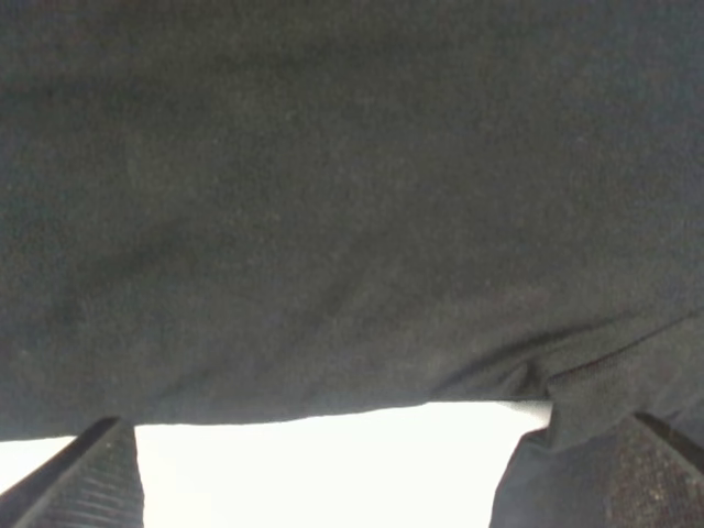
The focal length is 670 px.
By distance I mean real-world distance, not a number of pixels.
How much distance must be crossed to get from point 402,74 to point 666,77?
0.177 ft

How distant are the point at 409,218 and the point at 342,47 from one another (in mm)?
41

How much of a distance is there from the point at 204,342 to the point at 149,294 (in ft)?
0.060

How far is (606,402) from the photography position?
0.177 metres

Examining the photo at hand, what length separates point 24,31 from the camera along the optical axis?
0.137 m

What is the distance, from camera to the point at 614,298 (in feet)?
0.541

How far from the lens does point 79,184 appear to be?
0.152m

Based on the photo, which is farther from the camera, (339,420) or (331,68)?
(339,420)

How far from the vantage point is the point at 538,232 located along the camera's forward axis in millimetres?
156

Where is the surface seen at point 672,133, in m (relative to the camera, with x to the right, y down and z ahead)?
(0.068, -0.028, 0.144)

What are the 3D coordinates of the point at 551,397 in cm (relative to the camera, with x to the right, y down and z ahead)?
(5.2, 3.5, 17.6)

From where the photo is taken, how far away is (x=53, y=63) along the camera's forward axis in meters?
0.140

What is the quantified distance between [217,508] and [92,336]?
7.0 centimetres

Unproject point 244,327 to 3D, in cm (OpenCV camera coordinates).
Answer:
(-2.8, 1.6, 16.8)

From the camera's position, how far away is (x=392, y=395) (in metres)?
0.180

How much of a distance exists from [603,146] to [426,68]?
0.139ft

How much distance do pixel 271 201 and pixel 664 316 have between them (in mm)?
100

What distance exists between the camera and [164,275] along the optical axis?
16.4 centimetres

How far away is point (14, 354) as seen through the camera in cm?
17.3
